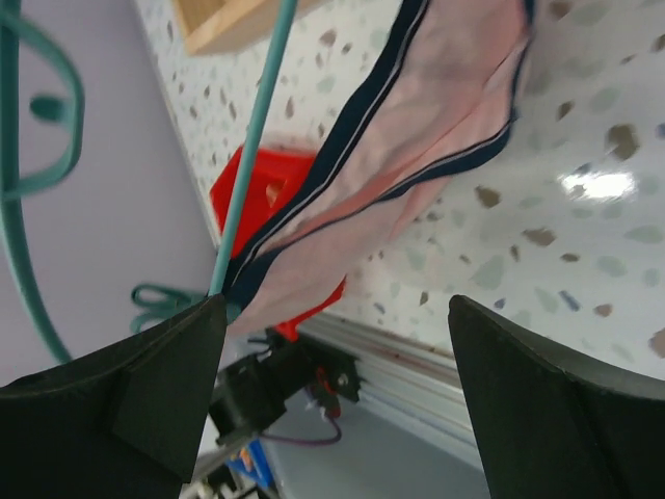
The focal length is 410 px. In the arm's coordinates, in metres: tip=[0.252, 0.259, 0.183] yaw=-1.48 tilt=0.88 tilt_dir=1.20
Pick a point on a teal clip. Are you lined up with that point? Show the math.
Teal clip: pixel (49, 108)
Spot straight below the gripper: (547, 188)
Offset right in the picture ≈ -0.089 m
Offset up in the picture ≈ 0.064 m
Picture right, in the arm's axes = (cos(yaw), sin(yaw)) = (cos(-1.48), sin(-1.48)) = (0.091, -0.996)
Picture up, in the arm's axes = (-sin(yaw), cos(yaw)) = (0.996, 0.091)
Move = offset right × picture right + offset up × picture up = -0.089 × (0.091, -0.996) + 0.064 × (0.996, 0.091) = (0.056, 0.094) m
New position = tip + move = (0.252, 0.259) + (0.056, 0.094) = (0.308, 0.353) m
Length of the move = √(0.056² + 0.094²) = 0.109 m
Lined up (within 0.02 m)? 0.109 ≥ 0.02, so no
